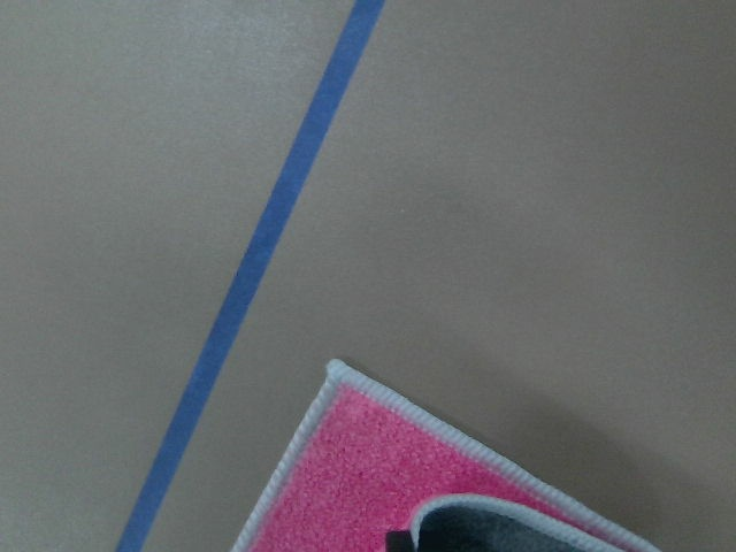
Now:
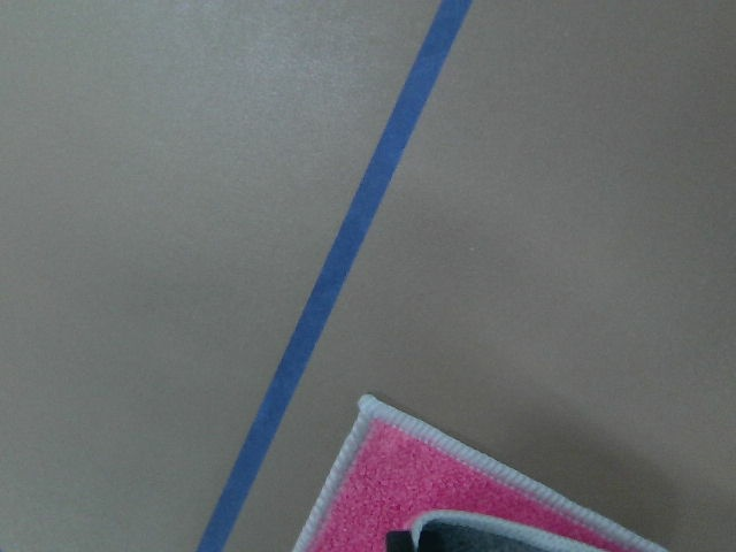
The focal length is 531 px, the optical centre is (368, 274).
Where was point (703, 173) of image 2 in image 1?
[628, 133]
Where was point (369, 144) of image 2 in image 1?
[302, 103]
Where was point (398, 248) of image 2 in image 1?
[330, 210]
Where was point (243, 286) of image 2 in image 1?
[176, 249]
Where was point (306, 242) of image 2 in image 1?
[239, 203]
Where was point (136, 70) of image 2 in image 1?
[67, 26]
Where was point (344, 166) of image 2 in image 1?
[277, 125]
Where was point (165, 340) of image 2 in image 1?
[98, 304]
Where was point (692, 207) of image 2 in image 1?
[617, 168]
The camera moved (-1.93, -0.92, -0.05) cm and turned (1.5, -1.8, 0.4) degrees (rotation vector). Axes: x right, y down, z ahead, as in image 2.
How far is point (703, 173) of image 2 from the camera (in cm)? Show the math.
Match in image 1: (628, 133)
Lens distortion: small
Corrected for the turn = (628, 133) rotated by (-1.5, 1.8, -0.4) degrees = (646, 144)
Parallax in x = 646 - 703 = -57 px
Pixels from centre = 646 - 368 = 278 px
Depth = (focal length * move right - pixels from centre * move ahead) / parallax = (531 * (-1.93) - 278 * (-0.05)) / (-57) = (-1024.83 - (-13.9)) / (-57) = -1010.93 / (-57) = 17.7 cm
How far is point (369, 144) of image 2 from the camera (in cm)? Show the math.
Match in image 1: (302, 103)
Lens distortion: small
Corrected for the turn = (302, 103) rotated by (-1.5, 1.8, -0.4) degrees = (318, 119)
Parallax in x = 318 - 369 = -51 px
Pixels from centre = 318 - 368 = -50 px
Depth = (focal length * move right - pixels from centre * move ahead) / parallax = (531 * (-1.93) - (-50) * (-0.05)) / (-51) = (-1024.83 - 2.5) / (-51) = -1027.33 / (-51) = 20.1 cm
